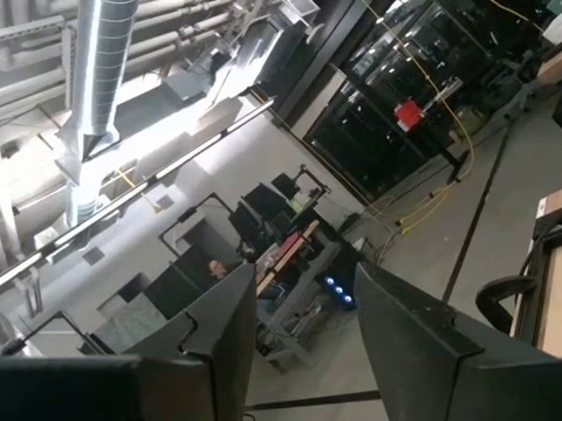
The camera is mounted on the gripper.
Need depth of the point at (x=362, y=84) from the camera.
472 centimetres.
Estimate the distance from the camera to the point at (x=389, y=70).
448 centimetres.
Guess how far the point at (x=83, y=111) is from the lens.
286 centimetres.
If you measured from the camera, would the point at (x=391, y=402) or the point at (x=343, y=177) be closer?
The point at (x=391, y=402).
How do the point at (x=120, y=123) and the point at (x=307, y=115) compare, which is closer to the camera?
The point at (x=120, y=123).
How far is the point at (x=307, y=115) to the point at (x=391, y=402)?
527 centimetres.
